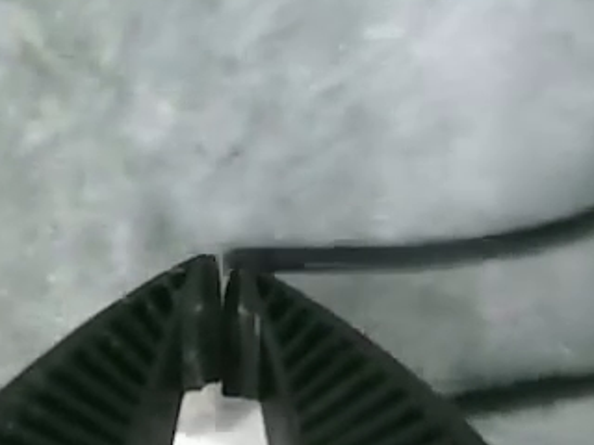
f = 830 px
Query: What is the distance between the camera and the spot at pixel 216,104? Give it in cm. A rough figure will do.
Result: 12 cm
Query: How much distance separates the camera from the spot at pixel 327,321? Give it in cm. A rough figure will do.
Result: 11 cm
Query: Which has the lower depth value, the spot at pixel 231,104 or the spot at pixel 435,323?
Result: the spot at pixel 231,104
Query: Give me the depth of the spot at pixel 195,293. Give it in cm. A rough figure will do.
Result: 12 cm
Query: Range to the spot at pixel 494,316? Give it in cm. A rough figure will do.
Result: 14 cm
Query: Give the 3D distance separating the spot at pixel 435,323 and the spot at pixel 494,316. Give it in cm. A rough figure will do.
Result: 1 cm
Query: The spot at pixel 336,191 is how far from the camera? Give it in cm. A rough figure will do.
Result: 13 cm
